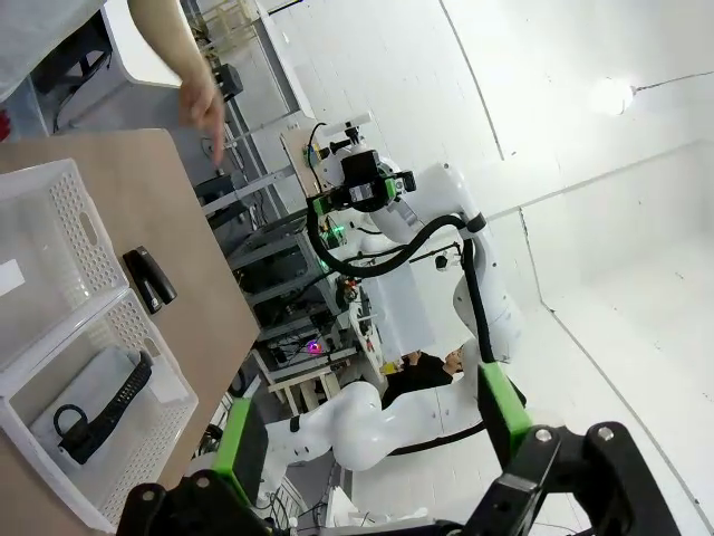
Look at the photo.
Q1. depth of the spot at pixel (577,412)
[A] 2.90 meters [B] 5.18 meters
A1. A

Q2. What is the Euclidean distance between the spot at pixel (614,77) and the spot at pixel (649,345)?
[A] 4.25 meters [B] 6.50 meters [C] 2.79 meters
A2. C

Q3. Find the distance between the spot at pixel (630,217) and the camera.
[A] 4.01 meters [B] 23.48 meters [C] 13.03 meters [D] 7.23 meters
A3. A

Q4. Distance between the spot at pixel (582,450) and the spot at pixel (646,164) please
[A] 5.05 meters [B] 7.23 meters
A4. A

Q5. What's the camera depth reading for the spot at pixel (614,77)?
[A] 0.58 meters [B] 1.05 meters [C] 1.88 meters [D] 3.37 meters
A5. D

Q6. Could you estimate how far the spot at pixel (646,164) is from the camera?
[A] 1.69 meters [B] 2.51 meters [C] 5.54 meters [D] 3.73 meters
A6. D

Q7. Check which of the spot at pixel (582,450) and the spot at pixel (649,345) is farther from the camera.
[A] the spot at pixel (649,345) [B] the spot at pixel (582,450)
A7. A

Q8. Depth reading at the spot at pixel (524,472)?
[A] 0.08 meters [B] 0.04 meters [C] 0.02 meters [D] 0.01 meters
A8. A

